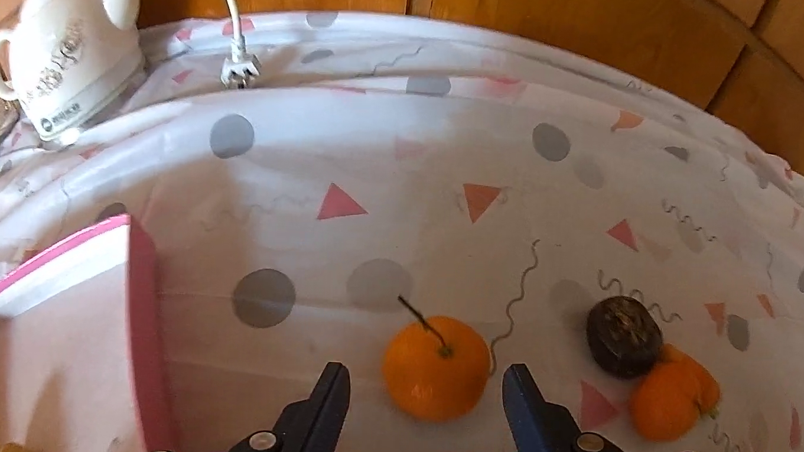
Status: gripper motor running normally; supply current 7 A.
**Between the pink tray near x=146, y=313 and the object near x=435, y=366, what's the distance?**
roughly 5.0 in

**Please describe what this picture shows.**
The picture shows a gripper reaching towards an orange fruit on a patterned tablecloth, with more fruit to the right, a pink-edged container to the left, and a white kettle and a power plug towards the back.

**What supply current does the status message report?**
7 A

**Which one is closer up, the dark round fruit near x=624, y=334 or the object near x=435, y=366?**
the object near x=435, y=366

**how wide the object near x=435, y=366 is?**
roughly 1.6 in

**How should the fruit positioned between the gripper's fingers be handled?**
It should be grasped gently around its sides so that its skin is not crushed.

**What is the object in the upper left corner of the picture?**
A white electric kettle

